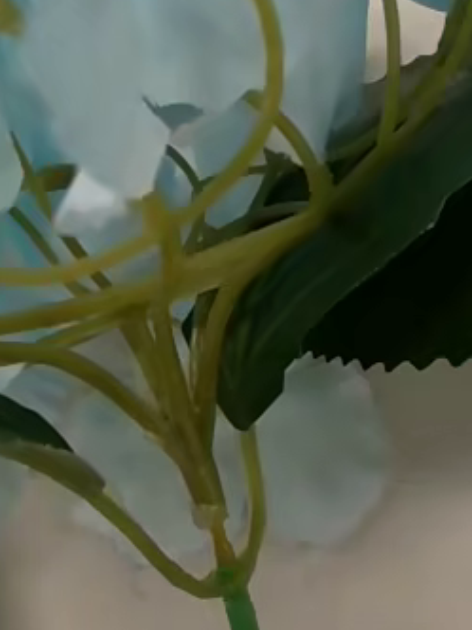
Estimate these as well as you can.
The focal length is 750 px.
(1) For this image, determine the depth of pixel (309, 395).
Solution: 6.0 in.
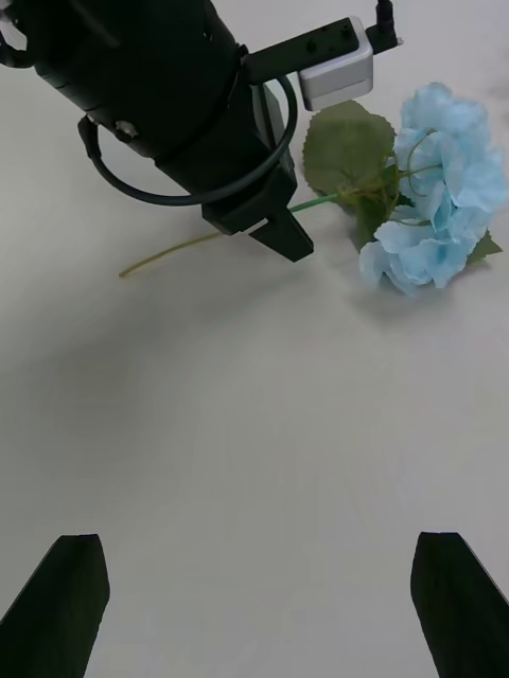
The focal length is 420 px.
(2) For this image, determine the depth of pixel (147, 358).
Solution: 13.0 in.
